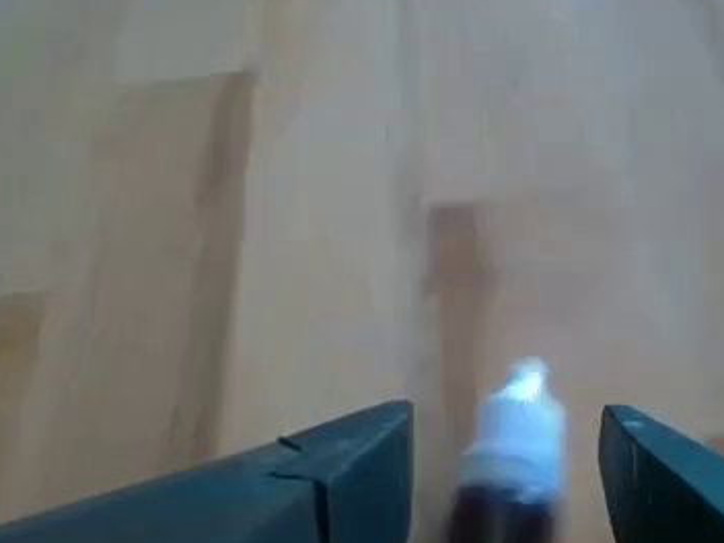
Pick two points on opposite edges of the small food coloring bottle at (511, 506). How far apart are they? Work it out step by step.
Actual size ≈ 1.9 cm
Edges: (455, 499), (559, 513)
Apparent size = √((559 − 455)² + (513 − 499)²) = 105 px
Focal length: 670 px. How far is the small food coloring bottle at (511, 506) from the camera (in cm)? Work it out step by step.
Depth = focal length × actual size / apparent size = 670 × 1.9 / 105 = 12.1 cm
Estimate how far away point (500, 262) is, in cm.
15.8
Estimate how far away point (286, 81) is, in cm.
19.7
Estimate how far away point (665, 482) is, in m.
0.081
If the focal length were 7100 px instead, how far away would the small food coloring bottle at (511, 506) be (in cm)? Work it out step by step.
Depth = focal length × actual size / apparent size = 7100 × 1.9 / 105 = 128.5 cm
